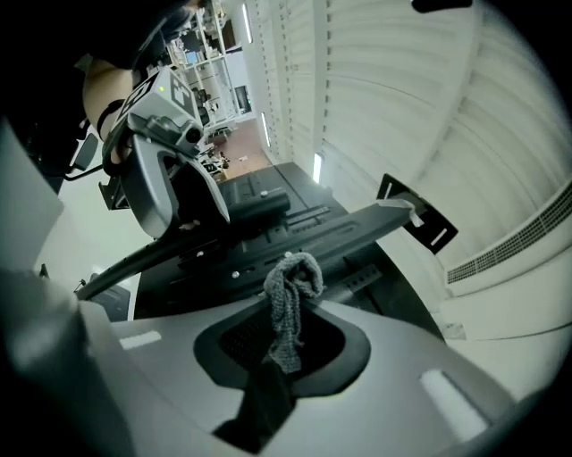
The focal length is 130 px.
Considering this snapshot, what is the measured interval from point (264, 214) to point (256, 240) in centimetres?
5.1

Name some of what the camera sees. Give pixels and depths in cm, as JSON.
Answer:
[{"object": "grey cloth", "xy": [291, 286], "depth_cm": 9.5}]

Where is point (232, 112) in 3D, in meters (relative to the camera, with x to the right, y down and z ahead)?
(-1.786, -3.821, 3.461)

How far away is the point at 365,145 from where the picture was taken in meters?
1.421

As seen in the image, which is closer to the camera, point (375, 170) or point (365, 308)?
point (365, 308)

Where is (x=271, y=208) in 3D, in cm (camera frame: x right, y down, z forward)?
(-3.0, -3.8, 25.1)

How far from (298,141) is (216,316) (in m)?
3.809

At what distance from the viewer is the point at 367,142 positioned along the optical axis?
1.362 m

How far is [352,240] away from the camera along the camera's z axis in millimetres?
212

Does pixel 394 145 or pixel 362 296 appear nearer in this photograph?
pixel 362 296

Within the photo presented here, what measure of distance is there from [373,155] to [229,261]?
1908 mm

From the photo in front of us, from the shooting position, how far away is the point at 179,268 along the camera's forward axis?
0.286 m

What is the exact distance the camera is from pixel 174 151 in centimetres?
11.4

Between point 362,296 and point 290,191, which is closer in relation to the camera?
point 362,296

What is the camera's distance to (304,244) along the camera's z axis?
0.223 m

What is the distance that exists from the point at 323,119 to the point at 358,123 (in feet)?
2.669

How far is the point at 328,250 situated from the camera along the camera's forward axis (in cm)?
20.8

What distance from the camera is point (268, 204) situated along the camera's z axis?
9.78 inches
